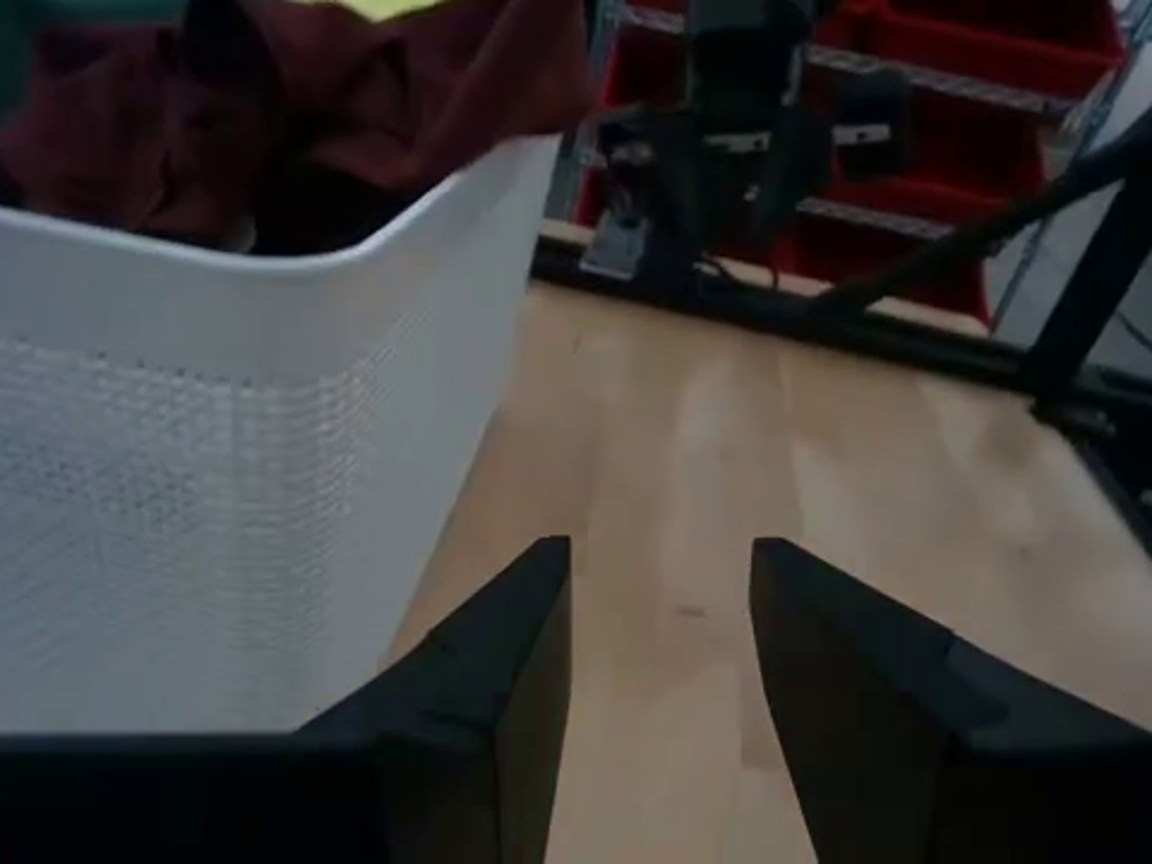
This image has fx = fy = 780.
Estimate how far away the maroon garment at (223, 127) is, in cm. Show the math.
Physical size ≈ 17.3 cm
Opposite edges: (3, 127), (572, 127)
Size in pixels = 572 − 3 = 569 px
Distance = focal length × physical size ÷ size in pixels = 780 × 17.3 ÷ 569 = 23.7 cm
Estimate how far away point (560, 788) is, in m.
0.311
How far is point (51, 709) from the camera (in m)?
0.215
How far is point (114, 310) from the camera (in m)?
0.135
